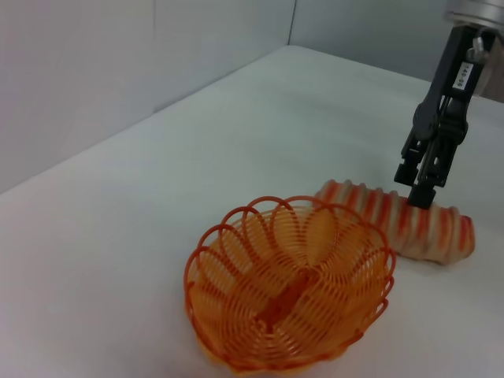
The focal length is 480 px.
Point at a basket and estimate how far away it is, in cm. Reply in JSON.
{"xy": [287, 283], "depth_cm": 36.3}
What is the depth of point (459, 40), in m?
0.38
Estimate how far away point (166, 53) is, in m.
0.57
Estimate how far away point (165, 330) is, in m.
0.33
